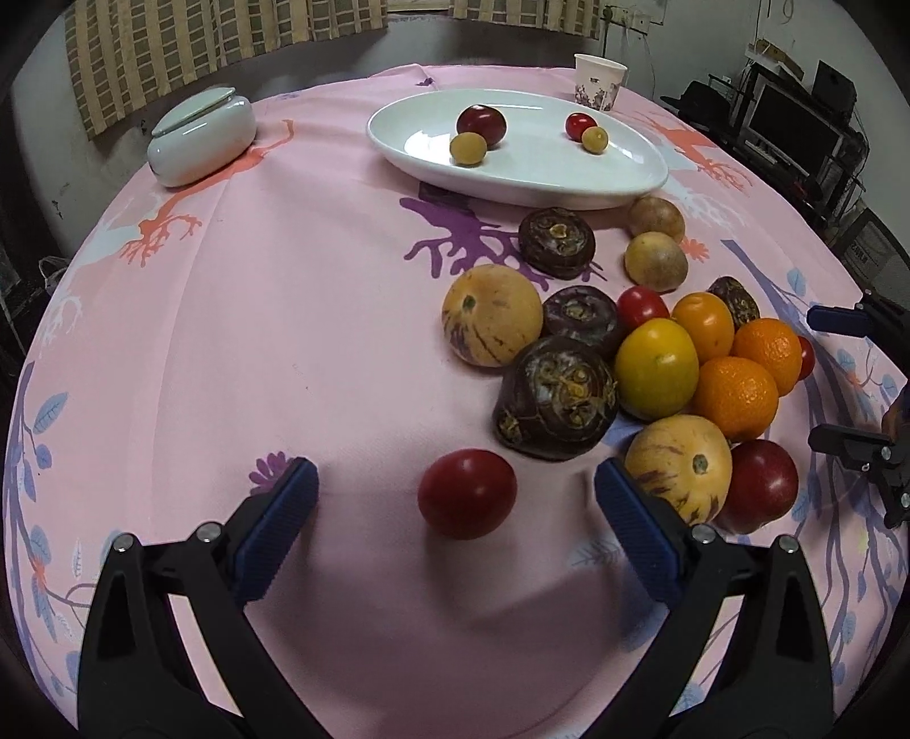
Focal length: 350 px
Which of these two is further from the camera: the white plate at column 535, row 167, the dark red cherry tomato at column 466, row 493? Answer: The white plate.
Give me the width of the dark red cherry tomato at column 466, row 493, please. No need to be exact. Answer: Around 0.03 m.
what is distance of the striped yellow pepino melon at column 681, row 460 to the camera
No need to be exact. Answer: Around 0.10 m.
